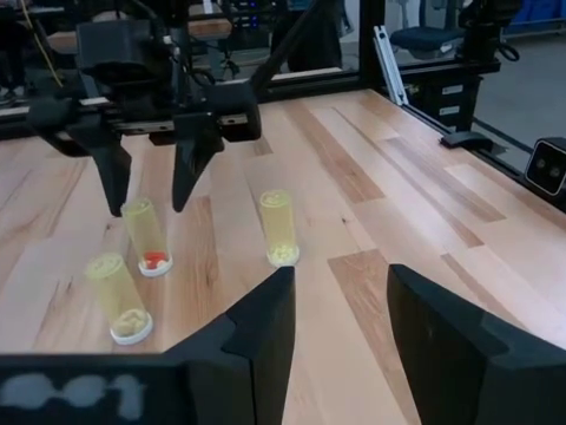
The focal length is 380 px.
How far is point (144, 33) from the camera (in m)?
0.267
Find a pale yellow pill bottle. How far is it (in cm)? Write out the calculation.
Position in the image: (277, 218)
Endpoints: (264, 230), (294, 226)
Apparent span = sqrt((294 - 264)^2 + (230 - 226)^2) = 30 px
Real span ≈ 2.4 cm
Depth = focal length * real span / apparent span = 380 * 2.4 / 30 = 30.4 cm
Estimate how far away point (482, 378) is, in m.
0.059
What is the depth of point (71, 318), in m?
0.277
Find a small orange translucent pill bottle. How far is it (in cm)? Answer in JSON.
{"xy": [107, 273], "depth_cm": 23.0}
